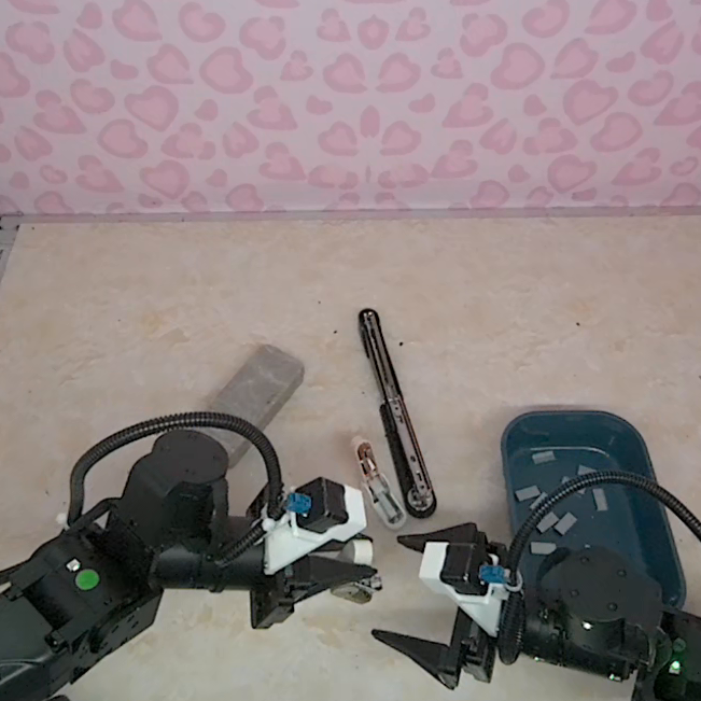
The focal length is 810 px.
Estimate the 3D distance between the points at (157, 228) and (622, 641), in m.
0.870
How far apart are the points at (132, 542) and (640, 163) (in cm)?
95.2
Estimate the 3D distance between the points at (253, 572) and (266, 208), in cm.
73.1
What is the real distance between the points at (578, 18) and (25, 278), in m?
0.845
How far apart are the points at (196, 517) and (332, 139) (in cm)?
70.4
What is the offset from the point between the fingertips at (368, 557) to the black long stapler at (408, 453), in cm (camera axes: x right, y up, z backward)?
6.0, 3.4, -25.8
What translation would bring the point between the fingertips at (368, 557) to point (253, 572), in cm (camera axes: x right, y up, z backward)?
-9.2, 1.1, 6.6
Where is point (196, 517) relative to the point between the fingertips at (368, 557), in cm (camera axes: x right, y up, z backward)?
-12.9, 6.6, 11.0
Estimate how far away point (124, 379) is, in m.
1.056
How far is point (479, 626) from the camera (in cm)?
64.4
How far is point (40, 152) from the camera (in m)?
1.180
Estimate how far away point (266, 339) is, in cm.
109.6
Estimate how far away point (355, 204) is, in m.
1.265
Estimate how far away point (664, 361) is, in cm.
106.7
